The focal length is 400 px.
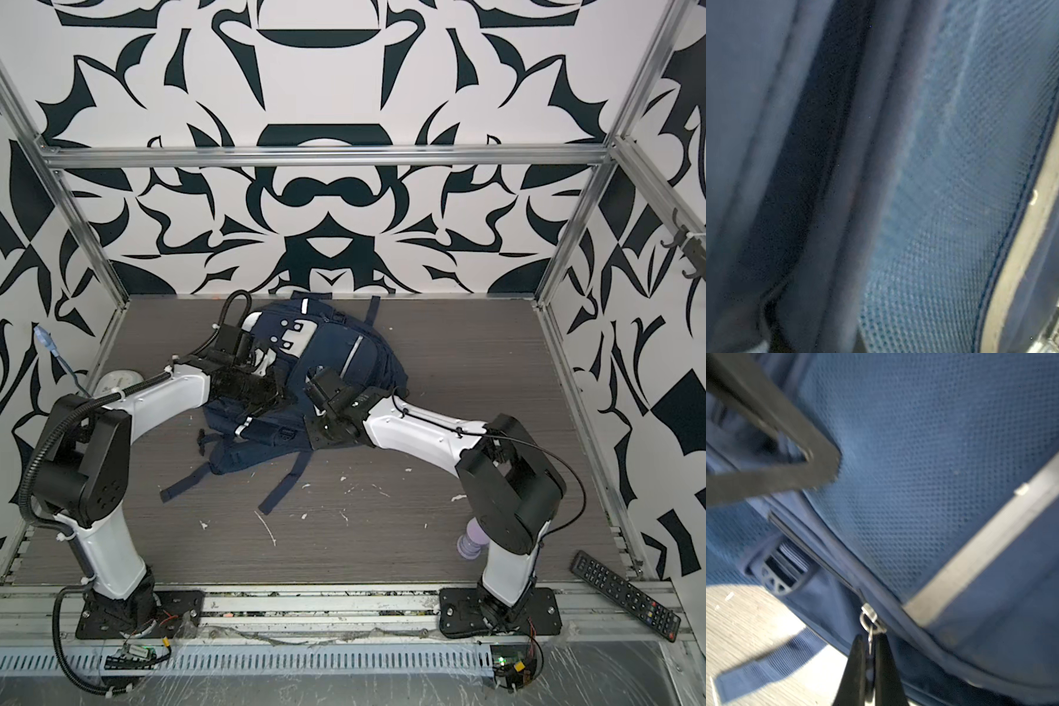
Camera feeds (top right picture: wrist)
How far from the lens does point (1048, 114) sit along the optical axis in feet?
0.500

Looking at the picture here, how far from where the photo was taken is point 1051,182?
16.1 centimetres

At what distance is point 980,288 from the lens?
0.159m

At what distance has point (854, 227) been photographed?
0.076 metres
